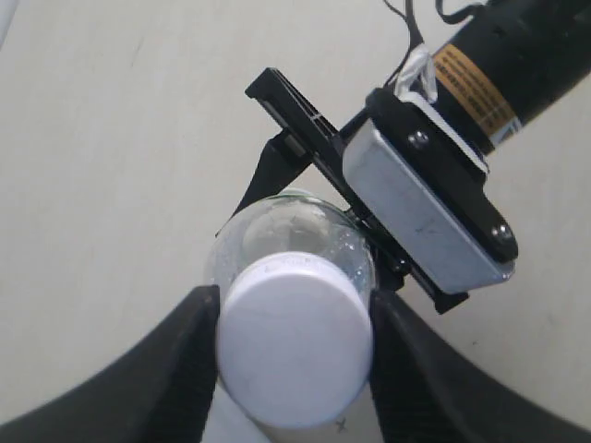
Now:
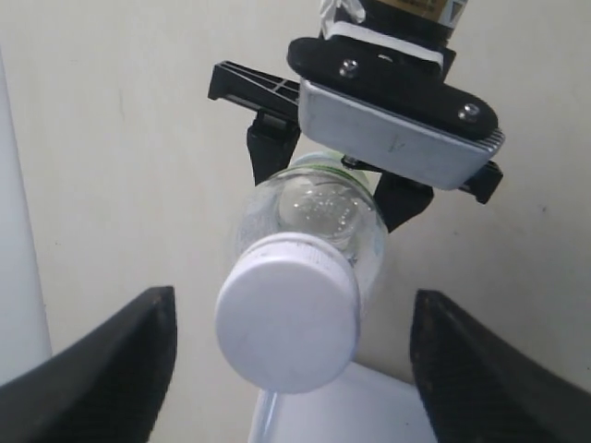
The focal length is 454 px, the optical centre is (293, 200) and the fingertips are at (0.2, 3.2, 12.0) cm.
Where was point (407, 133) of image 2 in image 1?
[443, 224]
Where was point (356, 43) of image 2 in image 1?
[426, 121]
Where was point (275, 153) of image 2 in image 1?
[283, 175]
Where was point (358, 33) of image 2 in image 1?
[431, 113]
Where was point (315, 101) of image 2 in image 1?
[374, 153]
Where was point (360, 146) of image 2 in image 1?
[392, 212]
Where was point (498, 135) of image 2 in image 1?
[512, 266]
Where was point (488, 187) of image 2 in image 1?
[450, 302]
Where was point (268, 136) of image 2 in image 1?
[283, 155]
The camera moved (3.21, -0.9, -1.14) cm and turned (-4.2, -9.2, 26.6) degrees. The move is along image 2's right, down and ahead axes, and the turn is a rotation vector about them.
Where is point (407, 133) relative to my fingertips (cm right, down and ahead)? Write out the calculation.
In image 1: (443, 224)
Lens distortion: small
Without the rotation = (443, 224) rotated by (4.2, 9.2, -26.6) degrees = (514, 100)
Disparity in x = 514 − 407 = 107 px
Pixels from centre = 514 − 293 = 221 px
Depth = (focal length × move right − pixels from centre × move ahead) ÷ disparity = (454 × 3.21 − 221 × (-1.14)) ÷ 107 = (1457.34 − (-251.94)) ÷ 107 = 1709.28 ÷ 107 = 16.0 cm
Right of the camera = (x − centre x) × depth ÷ focal length = (407 − 293) × 16.0 ÷ 454 = 4.0 cm
Down from the camera = (y − centre y) × depth ÷ focal length = (133 − 200) × 16.0 ÷ 454 = -2.4 cm
From the fingertips = (right, down, depth) − fingertips = (4.0, -2.4, 16.0) − (0.2, 3.2, 12.0) = (3.8, -5.6, 4.0) cm
Between the fingers? no
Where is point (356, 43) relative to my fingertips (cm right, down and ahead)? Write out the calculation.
In image 1: (426, 121)
Lens distortion: small
Without the rotation = (426, 121) rotated by (4.2, 9.2, -26.6) degrees = (448, 9)
Disparity in x = 448 − 356 = 92 px
Pixels from centre = 448 − 293 = 155 px
Depth = (focal length × move right − pixels from centre × move ahead) ÷ disparity = (454 × 3.21 − 155 × (-1.14)) ÷ 92 = (1457.34 − (-176.7)) ÷ 92 = 1634.04 ÷ 92 = 17.8 cm
Right of the camera = (x − centre x) × depth ÷ focal length = (356 − 293) × 17.8 ÷ 454 = 2.5 cm
Down from the camera = (y − centre y) × depth ÷ focal length = (43 − 200) × 17.8 ÷ 454 = -6.2 cm
From the fingertips = (right, down, depth) − fingertips = (2.5, -6.2, 17.8) − (0.2, 3.2, 12.0) = (2.3, -9.4, 5.8) cm
Between the fingers? no
